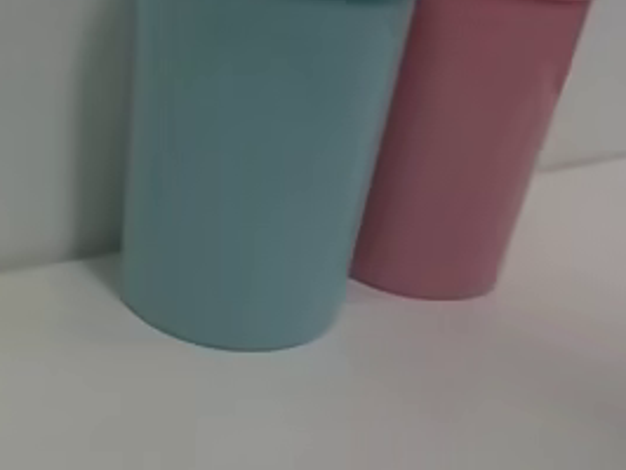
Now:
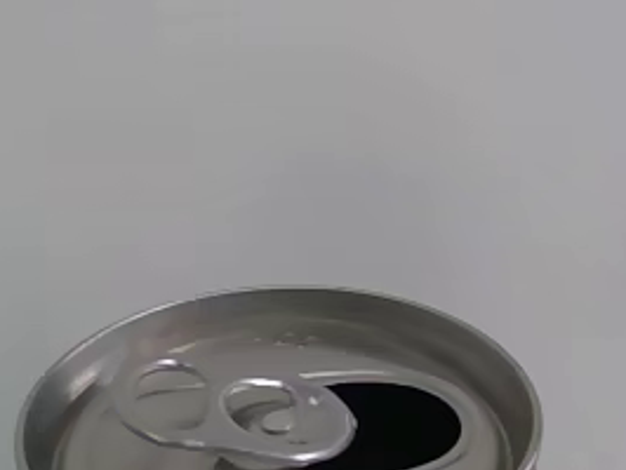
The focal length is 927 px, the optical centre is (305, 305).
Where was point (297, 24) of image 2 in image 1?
out of view
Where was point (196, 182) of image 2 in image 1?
out of view
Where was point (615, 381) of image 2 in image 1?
out of view
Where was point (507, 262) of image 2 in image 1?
out of view
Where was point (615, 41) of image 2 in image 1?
out of view
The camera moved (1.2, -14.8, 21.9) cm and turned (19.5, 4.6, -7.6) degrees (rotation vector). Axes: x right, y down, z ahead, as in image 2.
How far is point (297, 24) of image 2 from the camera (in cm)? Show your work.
Match in image 1: out of view, so can't triangulate
Depth by eye ≈ 39.0 cm
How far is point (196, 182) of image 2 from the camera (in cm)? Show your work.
Match in image 1: out of view, so can't triangulate
Depth by eye ≈ 38.5 cm
